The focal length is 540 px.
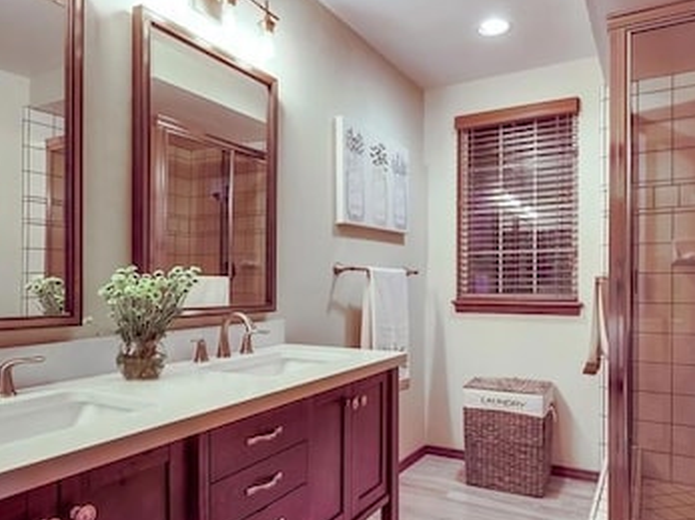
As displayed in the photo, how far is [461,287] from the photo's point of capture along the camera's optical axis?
3.34m

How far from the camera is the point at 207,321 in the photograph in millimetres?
1839

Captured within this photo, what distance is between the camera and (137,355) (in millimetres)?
1387

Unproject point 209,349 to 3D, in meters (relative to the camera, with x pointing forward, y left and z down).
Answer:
(1.84, 0.47, 0.31)

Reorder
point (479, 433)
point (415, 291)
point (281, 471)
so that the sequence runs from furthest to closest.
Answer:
1. point (415, 291)
2. point (479, 433)
3. point (281, 471)

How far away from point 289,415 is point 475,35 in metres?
2.23

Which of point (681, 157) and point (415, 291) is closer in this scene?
point (681, 157)

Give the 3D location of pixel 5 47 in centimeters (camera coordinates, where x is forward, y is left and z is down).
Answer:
(132, 80, -50)

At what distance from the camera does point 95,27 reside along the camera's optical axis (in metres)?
1.53

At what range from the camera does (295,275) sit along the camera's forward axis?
2.27 m

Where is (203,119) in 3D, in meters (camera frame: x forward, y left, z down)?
(1.85, 0.48, -0.47)

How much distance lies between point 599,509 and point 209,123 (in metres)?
2.05

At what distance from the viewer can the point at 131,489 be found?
93 centimetres

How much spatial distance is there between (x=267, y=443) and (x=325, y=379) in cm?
25

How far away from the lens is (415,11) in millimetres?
2523

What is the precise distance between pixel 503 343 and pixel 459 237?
709 mm

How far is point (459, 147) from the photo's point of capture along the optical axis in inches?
133

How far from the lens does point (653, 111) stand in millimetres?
2258

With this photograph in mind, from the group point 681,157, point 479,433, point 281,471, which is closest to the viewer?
point 281,471

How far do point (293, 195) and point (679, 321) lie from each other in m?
1.82

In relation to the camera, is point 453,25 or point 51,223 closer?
point 51,223

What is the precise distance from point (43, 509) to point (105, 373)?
2.35ft
